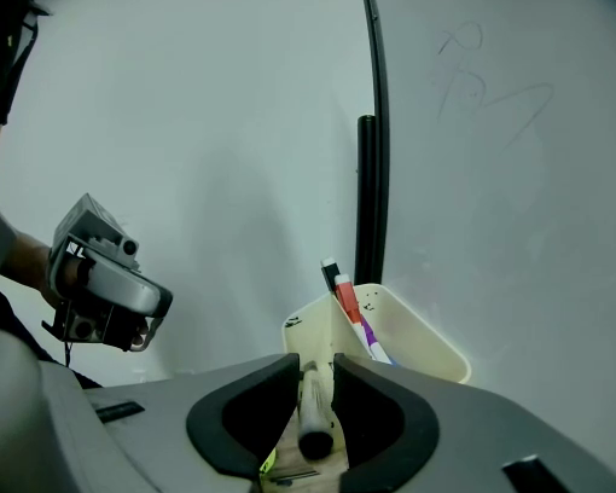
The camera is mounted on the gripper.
Input: At which pixel can you see the cream holder, and how far away, in centimeters?
Output: <423, 347>, 12.1 centimetres
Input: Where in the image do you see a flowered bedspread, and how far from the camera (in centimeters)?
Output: Not in frame
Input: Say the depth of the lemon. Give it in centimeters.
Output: Not in view
